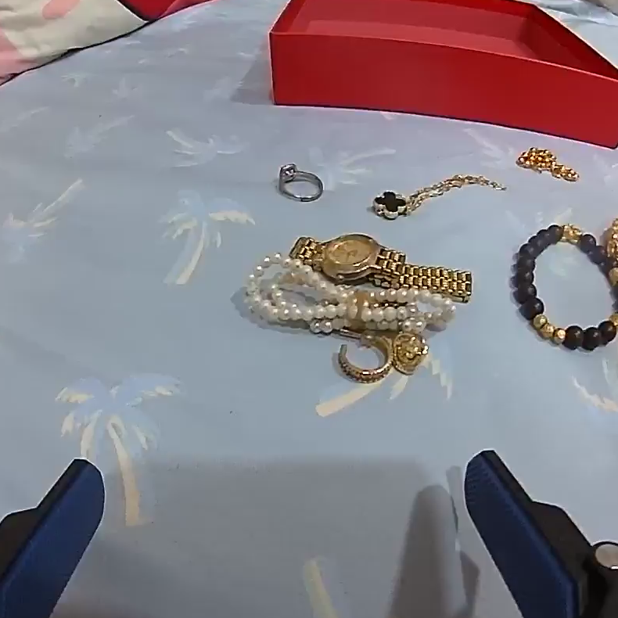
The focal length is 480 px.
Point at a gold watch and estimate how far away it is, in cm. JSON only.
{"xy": [347, 257], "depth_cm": 17.5}
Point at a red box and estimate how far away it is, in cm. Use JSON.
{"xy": [378, 45], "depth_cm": 24.4}
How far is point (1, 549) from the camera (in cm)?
7.0
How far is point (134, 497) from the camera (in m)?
0.125
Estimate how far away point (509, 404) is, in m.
0.140
